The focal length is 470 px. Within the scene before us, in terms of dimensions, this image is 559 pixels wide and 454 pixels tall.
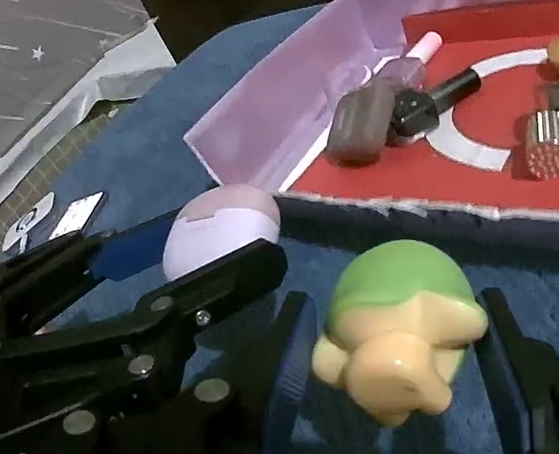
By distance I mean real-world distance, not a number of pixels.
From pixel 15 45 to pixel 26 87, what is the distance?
0.082 metres

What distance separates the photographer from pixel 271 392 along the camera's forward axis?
0.277ft

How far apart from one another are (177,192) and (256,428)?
1.147 ft

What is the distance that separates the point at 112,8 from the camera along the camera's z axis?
0.855m

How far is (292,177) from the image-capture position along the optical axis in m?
0.334

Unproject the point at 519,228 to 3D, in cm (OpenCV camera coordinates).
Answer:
(9.7, 0.2, 17.1)

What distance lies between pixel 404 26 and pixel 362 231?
22.8 cm

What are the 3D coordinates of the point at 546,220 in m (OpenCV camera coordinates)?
(0.101, -0.001, 0.157)

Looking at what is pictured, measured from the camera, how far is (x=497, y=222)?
0.571ft

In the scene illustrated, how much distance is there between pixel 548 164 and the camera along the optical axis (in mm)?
210

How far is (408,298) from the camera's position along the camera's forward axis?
3.87 inches

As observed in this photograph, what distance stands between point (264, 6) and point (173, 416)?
1369mm

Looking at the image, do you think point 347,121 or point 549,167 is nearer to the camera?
point 549,167

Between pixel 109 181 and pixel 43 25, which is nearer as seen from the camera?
pixel 109 181

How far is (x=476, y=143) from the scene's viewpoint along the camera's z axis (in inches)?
10.30

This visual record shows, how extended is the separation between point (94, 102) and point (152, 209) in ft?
1.822

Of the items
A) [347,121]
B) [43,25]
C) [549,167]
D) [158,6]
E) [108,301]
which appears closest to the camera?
[549,167]

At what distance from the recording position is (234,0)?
117.5 cm

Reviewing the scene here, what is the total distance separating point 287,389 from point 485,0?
1.144 feet

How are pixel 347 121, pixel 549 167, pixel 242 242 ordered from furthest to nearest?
pixel 347 121 > pixel 549 167 > pixel 242 242

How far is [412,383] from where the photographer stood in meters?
0.091

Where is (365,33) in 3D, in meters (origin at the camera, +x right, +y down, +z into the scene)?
(0.077, -0.183, 0.409)

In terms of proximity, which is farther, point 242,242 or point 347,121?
point 347,121
